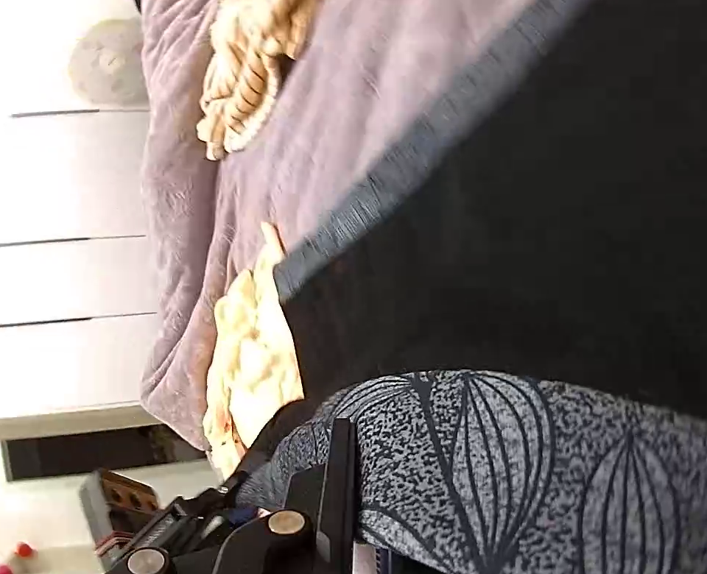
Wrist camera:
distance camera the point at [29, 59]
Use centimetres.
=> 172.0 centimetres
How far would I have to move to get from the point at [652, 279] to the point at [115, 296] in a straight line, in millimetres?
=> 1986 millimetres
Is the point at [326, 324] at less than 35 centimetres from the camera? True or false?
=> false
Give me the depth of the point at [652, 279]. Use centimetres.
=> 16.5 centimetres
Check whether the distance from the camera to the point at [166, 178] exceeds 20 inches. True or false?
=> true
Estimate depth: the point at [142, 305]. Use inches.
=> 71.7 inches
